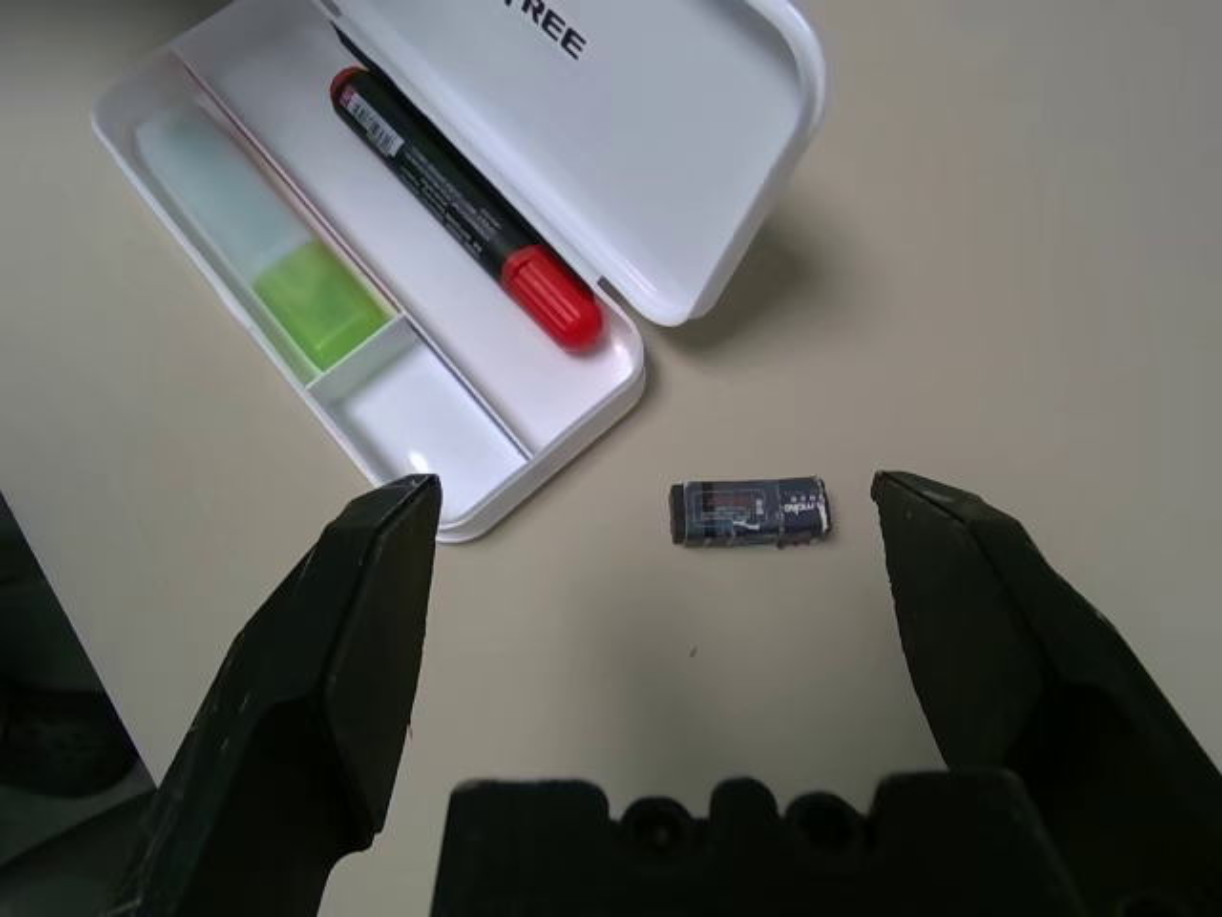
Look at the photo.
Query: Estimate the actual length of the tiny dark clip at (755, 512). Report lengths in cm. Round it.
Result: About 4 cm
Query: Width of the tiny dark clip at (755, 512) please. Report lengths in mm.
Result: About 18 mm
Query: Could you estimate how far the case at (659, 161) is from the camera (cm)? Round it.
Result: About 20 cm
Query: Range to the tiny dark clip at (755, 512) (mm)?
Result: About 202 mm
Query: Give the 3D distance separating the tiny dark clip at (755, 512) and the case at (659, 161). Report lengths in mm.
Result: About 96 mm
